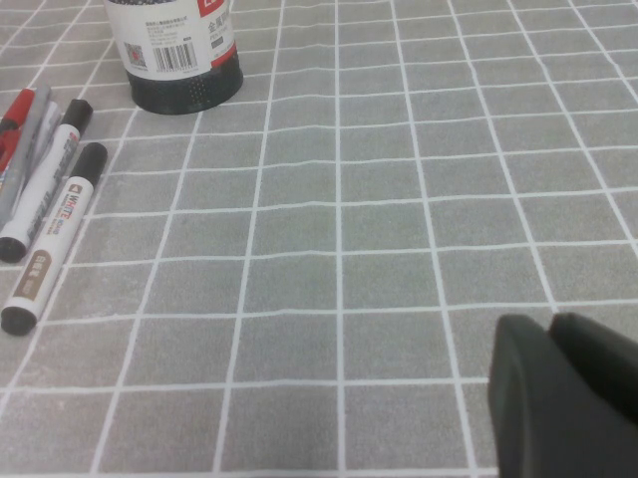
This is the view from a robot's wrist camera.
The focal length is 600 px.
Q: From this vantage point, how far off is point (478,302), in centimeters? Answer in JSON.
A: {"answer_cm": 28.0}
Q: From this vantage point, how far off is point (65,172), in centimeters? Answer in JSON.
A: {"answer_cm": 38.2}
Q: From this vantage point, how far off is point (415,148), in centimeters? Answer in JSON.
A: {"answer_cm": 37.3}
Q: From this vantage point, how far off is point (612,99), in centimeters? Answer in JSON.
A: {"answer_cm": 39.4}
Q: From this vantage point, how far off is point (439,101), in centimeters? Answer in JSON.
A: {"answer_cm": 41.1}
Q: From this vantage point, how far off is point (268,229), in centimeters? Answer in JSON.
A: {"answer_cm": 33.0}
